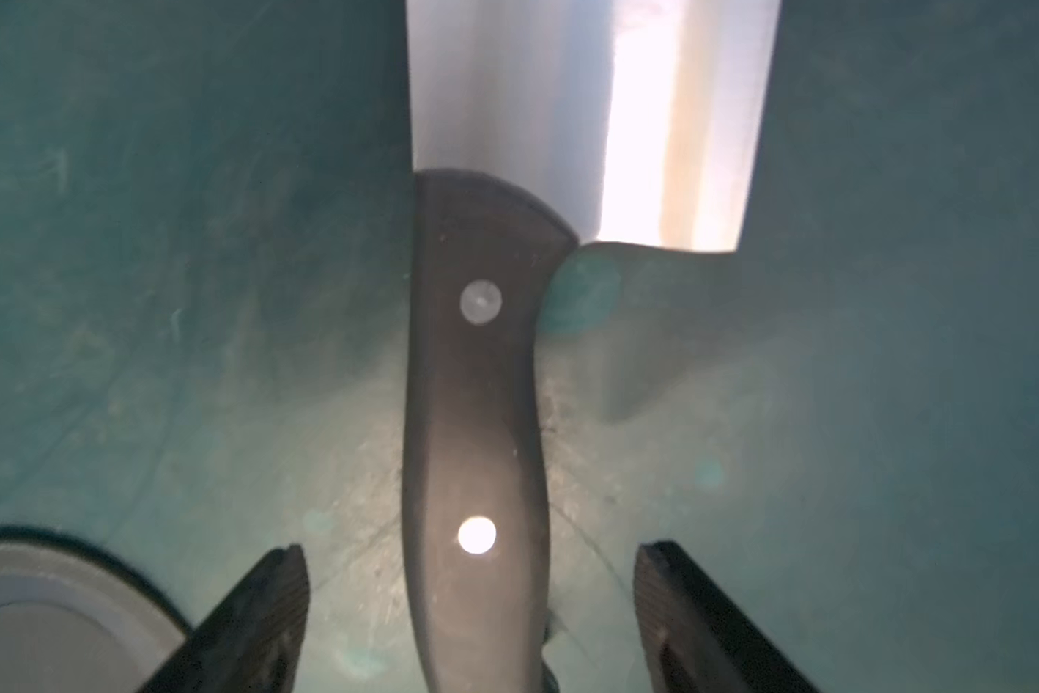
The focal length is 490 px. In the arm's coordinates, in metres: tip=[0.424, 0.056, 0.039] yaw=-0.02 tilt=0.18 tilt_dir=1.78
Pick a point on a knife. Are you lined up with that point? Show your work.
Knife: at (481, 359)
Where the gripper would land: (481, 591)
Offset right in the picture ≈ -0.001 m
Offset up in the picture ≈ 0.044 m
Picture right, in the arm's axes = (cos(yaw), sin(yaw)) = (cos(-0.02), sin(-0.02)) = (1.000, -0.020)
Picture up, in the arm's axes = (-sin(yaw), cos(yaw)) = (0.020, 1.000)
Move = offset right · picture right + offset up · picture up = -0.001 · (1.000, -0.020) + 0.044 · (0.020, 1.000) = (0.000, 0.044) m
New position = tip + move = (0.424, 0.056) + (0.000, 0.044) = (0.424, 0.100) m
Length of the move = √(0.000² + 0.044²) = 0.044 m
Lined up (within 0.02 m)? 0.044 ≥ 0.02, so no
